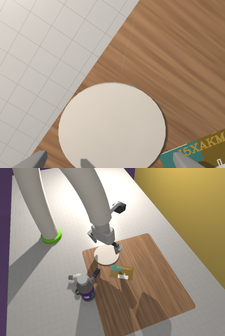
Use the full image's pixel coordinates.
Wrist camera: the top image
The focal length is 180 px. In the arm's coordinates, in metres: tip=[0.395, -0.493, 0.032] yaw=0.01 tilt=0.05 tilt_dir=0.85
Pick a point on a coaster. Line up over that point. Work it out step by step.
Coaster: pixel (111, 131)
Going straight down, the gripper lands at: (108, 131)
Gap right in the picture ~ 0.003 m
Gap up in the picture ~ 0.000 m
Picture right, in the arm's axes = (cos(yaw), sin(yaw)) = (cos(0.01), sin(0.01)) = (1.000, 0.010)
Picture up, in the arm's axes = (-sin(yaw), cos(yaw)) = (-0.010, 1.000)
Move = gap right * picture right + gap up * picture up = 0.003 * (1.000, 0.010) + 0.000 * (-0.010, 1.000) = (0.003, 0.000) m
Target = tip + move = (0.395, -0.493) + (0.003, 0.000) = (0.398, -0.493) m
Distance to move = sqrt(0.003**2 + 0.000**2) = 0.003 m
Lined up to begin with (within 0.02 m)? 0.003 < 0.02, so yes
